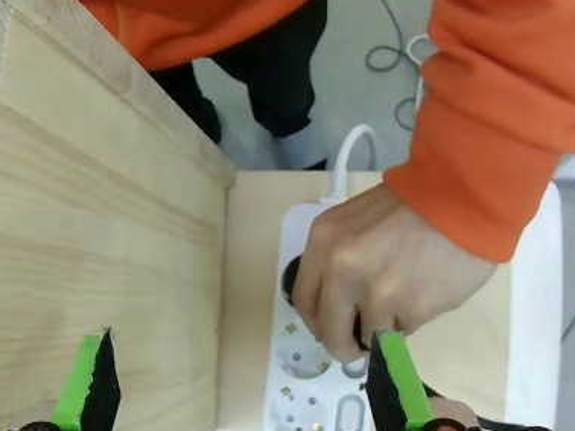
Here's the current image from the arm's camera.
The picture puts the surface at [64, 41] at a depth of 163 mm.
Of the surface at [145, 335] and the surface at [314, 146], the camera is farther from the surface at [314, 146].
The surface at [58, 279] sits 171 mm from the camera.
The surface at [311, 151] lies at roughly 1338 mm from the camera.
The surface at [154, 236] has a depth from the camera of 261 mm.
By my estimate, the surface at [563, 405] is 1181 mm from the camera.
